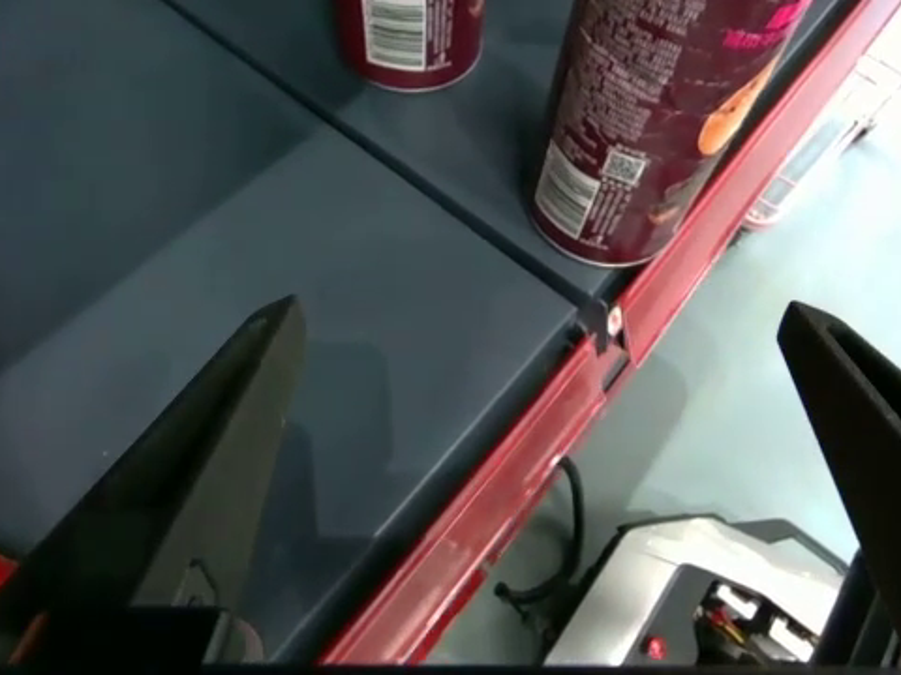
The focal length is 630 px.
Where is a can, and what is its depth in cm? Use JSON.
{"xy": [665, 66], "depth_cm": 17.4}
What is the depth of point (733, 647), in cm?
92.5
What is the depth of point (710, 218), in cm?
28.4
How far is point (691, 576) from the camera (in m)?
0.912
